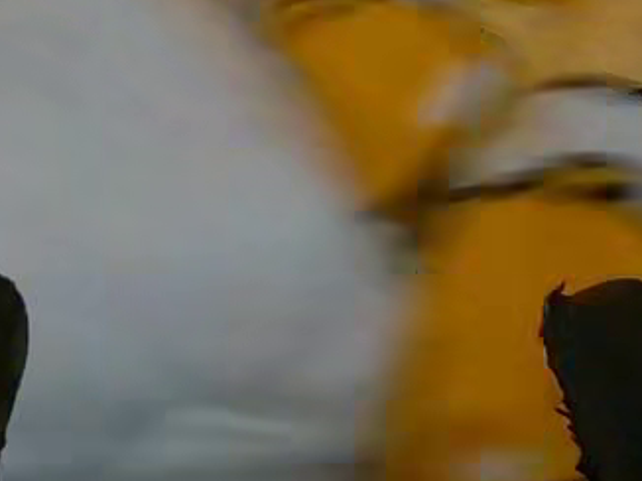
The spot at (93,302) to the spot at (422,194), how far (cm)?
Somewhere around 12.7 cm.

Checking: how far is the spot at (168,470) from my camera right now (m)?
It's 0.288 m away.

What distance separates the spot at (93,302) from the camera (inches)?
11.5 in.

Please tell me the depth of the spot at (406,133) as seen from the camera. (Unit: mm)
Around 298 mm.

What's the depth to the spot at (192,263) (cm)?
Close to 29.9 cm.

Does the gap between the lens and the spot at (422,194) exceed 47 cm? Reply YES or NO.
NO

